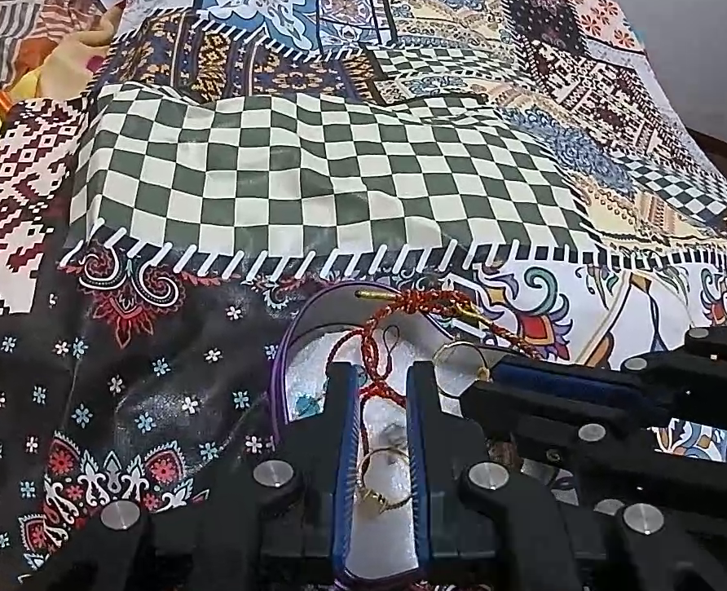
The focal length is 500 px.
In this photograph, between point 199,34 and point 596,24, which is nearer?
point 199,34

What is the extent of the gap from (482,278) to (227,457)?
125mm

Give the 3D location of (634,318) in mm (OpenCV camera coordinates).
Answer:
(127, 13, 212)

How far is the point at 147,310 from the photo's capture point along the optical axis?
168 millimetres

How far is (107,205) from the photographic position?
17.7 cm

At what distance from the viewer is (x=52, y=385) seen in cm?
14.6

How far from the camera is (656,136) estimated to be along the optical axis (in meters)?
0.538

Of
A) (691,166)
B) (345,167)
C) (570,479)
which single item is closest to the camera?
(570,479)

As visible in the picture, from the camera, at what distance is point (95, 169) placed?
0.184 metres

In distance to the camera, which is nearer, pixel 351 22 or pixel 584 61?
pixel 351 22

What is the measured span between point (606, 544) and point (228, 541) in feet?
0.190

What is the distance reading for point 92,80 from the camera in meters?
0.349

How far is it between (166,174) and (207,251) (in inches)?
1.64

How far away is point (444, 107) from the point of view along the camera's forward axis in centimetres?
34.4

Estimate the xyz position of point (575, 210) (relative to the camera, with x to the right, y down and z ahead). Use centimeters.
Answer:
(11.3, -4.4, 24.7)

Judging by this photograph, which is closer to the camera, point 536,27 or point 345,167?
point 345,167

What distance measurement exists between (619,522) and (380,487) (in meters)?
0.087

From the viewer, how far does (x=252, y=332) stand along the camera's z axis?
0.188 meters

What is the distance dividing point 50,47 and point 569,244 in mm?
757

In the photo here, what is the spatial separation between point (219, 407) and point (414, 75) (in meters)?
0.330

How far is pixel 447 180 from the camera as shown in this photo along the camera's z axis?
0.231m

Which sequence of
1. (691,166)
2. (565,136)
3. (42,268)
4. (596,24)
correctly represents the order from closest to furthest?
(42,268) → (565,136) → (691,166) → (596,24)

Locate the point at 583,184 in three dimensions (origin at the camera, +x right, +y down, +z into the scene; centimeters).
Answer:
(12.9, -6.4, 26.9)
